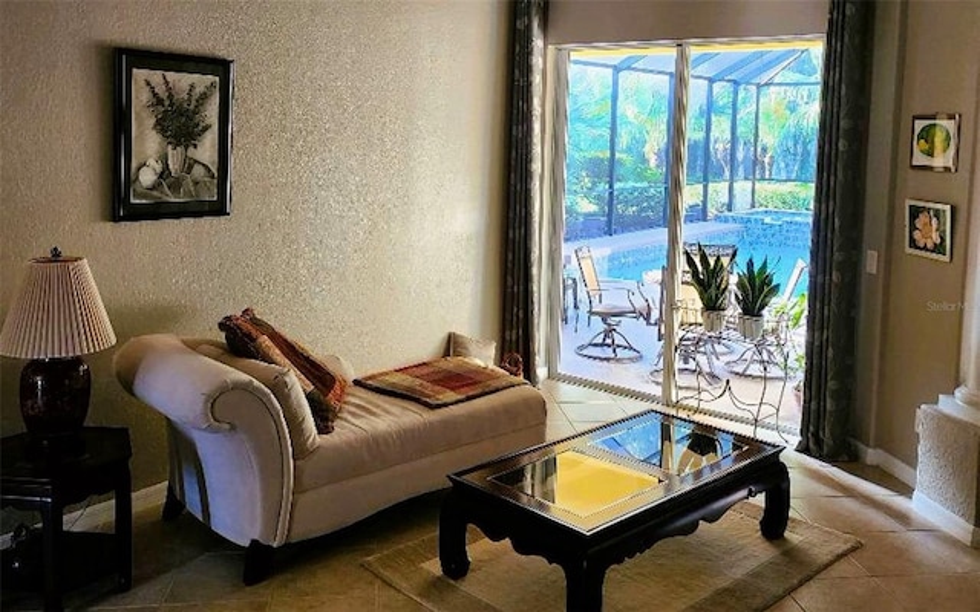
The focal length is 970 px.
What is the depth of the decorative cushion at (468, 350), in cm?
603.9
